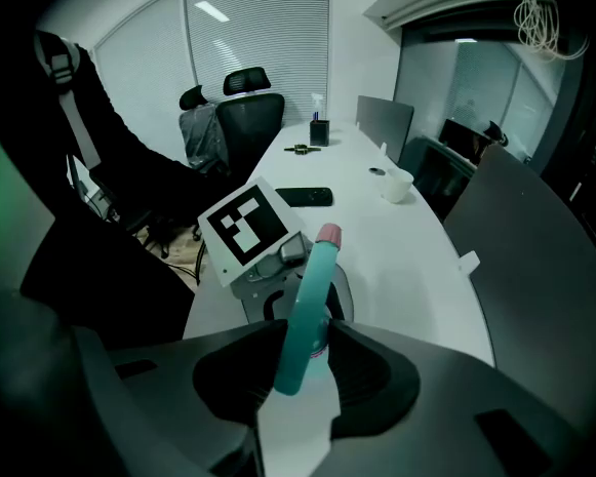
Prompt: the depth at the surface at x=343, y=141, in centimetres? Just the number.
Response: 77.8

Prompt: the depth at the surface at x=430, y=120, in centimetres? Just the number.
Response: 96.9

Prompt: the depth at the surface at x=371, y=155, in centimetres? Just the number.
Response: 63.8

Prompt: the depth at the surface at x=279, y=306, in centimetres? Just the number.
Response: 17.4

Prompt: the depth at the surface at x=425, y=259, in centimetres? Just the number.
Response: 27.6

